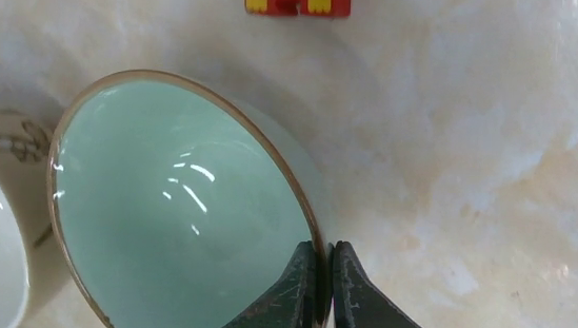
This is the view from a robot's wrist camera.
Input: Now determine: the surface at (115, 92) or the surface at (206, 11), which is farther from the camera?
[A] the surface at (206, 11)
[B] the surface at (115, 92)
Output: [A]
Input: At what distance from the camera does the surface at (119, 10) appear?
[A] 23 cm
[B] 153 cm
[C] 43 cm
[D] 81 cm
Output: [A]
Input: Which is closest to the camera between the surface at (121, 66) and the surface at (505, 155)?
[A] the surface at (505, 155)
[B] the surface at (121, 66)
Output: [A]
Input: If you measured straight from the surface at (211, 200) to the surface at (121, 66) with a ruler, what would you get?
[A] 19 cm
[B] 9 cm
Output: [B]
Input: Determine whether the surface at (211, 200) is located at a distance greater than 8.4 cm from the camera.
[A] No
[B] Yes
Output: [B]
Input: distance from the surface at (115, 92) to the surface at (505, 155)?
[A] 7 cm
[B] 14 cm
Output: [B]
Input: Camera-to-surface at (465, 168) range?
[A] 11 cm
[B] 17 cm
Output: [B]
